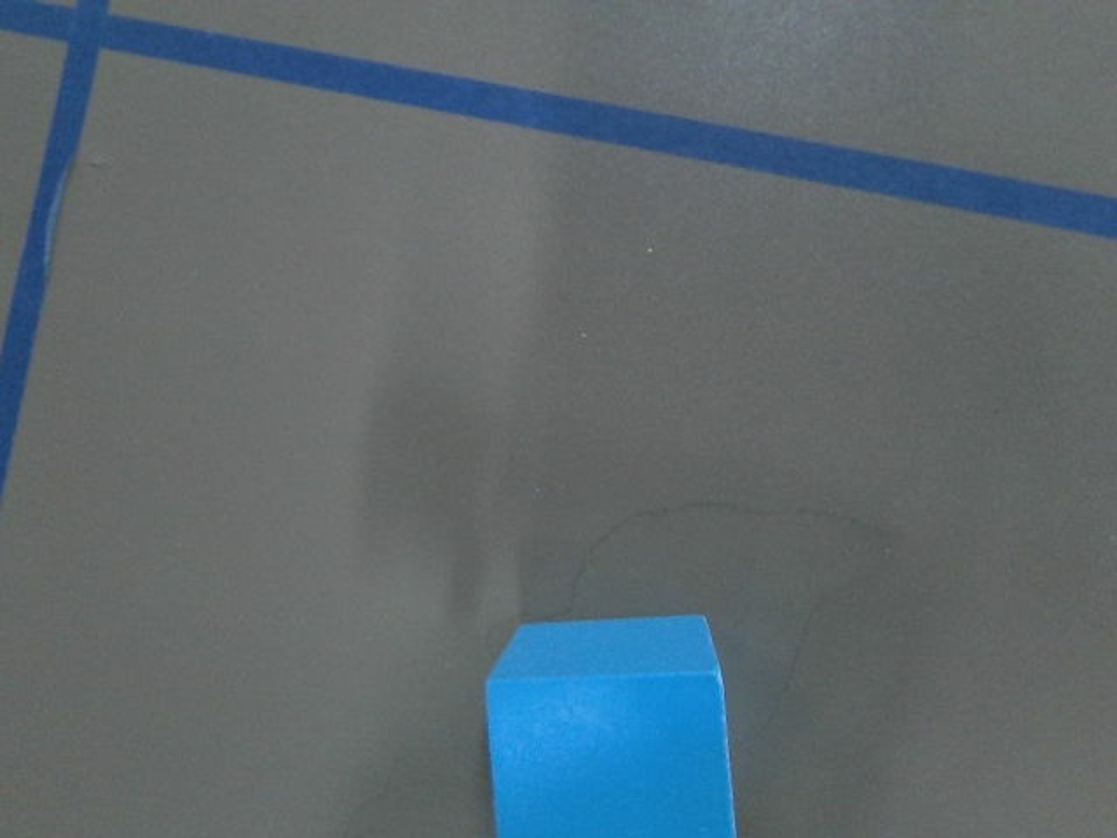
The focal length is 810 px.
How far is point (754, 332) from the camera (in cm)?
21.6
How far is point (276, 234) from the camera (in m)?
0.228
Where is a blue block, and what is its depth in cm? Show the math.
Pixel: (606, 707)
Opposite edges: (489, 737), (724, 725)
Apparent span = sqrt((724 - 489)^2 + (737 - 725)^2) = 235 px
Actual span: about 5.0 cm
Depth = focal length * actual span / apparent span = 810 * 5.0 / 235 = 17.2 cm
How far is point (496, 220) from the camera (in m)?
0.222
